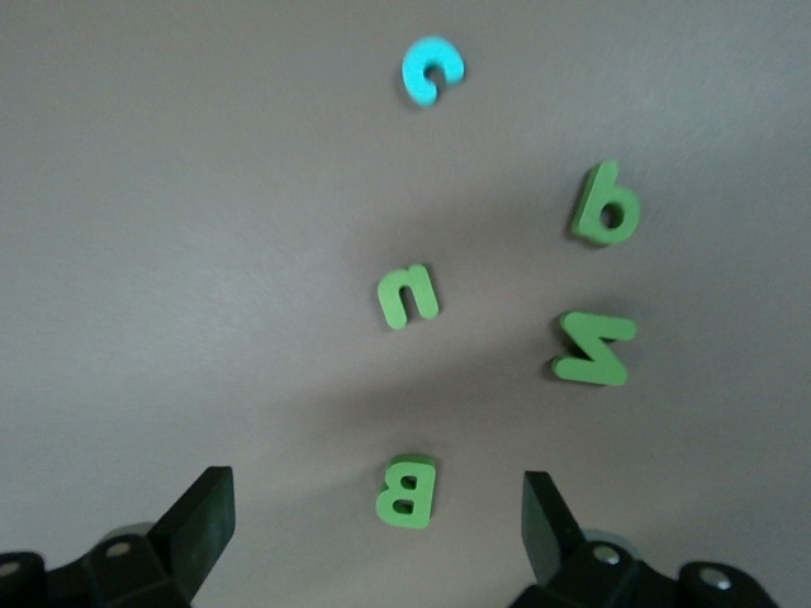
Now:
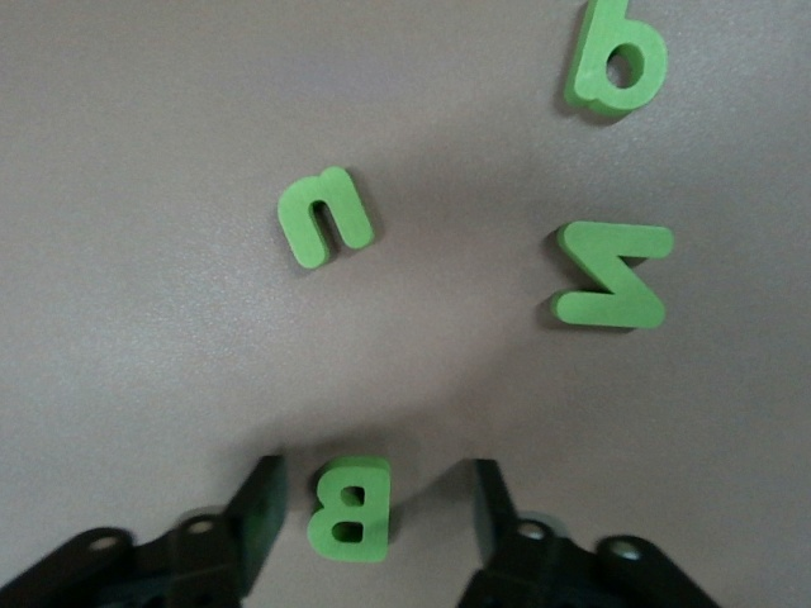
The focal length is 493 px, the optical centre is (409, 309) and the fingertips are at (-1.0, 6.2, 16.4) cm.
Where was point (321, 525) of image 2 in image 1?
[385, 500]
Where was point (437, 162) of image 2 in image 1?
[484, 265]
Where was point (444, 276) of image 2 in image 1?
[482, 340]
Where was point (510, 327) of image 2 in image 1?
[523, 377]
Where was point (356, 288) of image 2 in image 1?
[422, 343]
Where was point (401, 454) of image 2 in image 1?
[443, 455]
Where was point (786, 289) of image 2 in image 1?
[708, 367]
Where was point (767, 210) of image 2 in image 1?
[698, 315]
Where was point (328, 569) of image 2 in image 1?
[387, 530]
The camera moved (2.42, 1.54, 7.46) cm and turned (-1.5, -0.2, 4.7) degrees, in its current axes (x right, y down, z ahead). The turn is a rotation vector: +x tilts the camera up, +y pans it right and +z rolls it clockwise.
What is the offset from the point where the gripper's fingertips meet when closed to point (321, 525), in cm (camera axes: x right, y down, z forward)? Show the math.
Same point in image 1: (385, 500)
Lens distortion: small
Without the rotation = (385, 500) rotated by (1.5, 0.2, -4.7) degrees = (402, 487)
Shift in x = 402 - 321 = 81 px
Pixels from centre = 402 - 409 = -7 px
Depth = (focal length · move right - pixels from centre · move ahead) / shift = (493 · 2.42 - (-7) · 7.46) / 81 = (1193.06 - (-52.22)) / 81 = 1245.28 / 81 = 15.4 cm
Right of the camera = (x - centre x) · depth / focal length = (321 - 409) · 15.4 / 493 = -2.7 cm
Down from the camera = (y - centre y) · depth / focal length = (525 - 309) · 15.4 / 493 = 6.7 cm
Offset = (right, down, depth) - fingertips = (-2.7, 6.7, 15.4) - (-1.0, 6.2, 16.4) = (-1.7, 0.5, -1.0) cm
Between the fingers? yes
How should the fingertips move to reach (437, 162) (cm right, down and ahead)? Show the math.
Same point in image 1: (484, 265)
Lens distortion: small
Without the rotation = (484, 265) rotated by (1.5, 0.2, -4.7) degrees = (482, 246)
Shift in y = 246 - 162 = 84 px
Pixels from centre = 246 - 309 = -63 px
Depth = (focal length · move down - pixels from centre · move ahead) / shift = (493 · 1.54 - (-63) · 7.46) / 84 = (759.22 - (-469.98)) / 84 = 1229.2 / 84 = 14.6 cm
Right of the camera = (x - centre x) · depth / focal length = (437 - 409) · 14.6 / 493 = 0.8 cm
Down from the camera = (y - centre y) · depth / focal length = (162 - 309) · 14.6 / 493 = -4.4 cm
Offset = (right, down, depth) - fingertips = (0.8, -4.4, 14.6) - (-1.0, 6.2, 16.4) = (1.8, -10.6, -1.8) cm
Between the fingers? no
